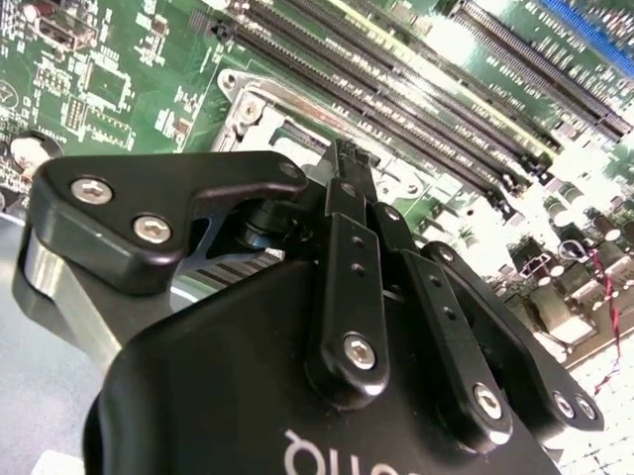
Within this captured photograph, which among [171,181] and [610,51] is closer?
[171,181]

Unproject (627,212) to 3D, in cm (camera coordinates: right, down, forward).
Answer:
(15.2, -1.2, 18.9)

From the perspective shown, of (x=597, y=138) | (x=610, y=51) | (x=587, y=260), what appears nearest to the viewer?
(x=610, y=51)

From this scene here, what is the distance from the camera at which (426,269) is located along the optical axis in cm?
10.5

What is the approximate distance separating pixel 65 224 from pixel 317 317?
48 millimetres

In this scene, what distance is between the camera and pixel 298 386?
66mm

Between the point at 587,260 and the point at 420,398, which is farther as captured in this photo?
the point at 587,260

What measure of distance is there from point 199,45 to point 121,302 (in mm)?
123

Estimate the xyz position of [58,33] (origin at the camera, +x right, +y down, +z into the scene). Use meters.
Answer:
(-0.096, -0.076, 0.145)

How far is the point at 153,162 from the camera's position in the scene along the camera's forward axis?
3.56 inches

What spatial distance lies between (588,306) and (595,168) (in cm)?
7.4

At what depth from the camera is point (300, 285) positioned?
0.087 metres

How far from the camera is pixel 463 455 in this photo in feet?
0.226

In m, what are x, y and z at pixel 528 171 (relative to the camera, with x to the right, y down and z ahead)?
(0.092, -0.028, 0.168)

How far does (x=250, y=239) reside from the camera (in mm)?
115

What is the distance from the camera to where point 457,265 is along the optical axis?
0.126 metres

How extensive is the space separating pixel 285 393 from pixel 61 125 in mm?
180

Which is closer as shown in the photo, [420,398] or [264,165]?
[420,398]

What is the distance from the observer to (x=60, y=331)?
0.085m

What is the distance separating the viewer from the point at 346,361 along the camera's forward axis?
0.066 meters

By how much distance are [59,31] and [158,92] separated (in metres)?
0.040

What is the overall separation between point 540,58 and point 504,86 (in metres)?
0.015

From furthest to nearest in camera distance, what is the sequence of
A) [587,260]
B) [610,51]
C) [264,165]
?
[587,260]
[610,51]
[264,165]
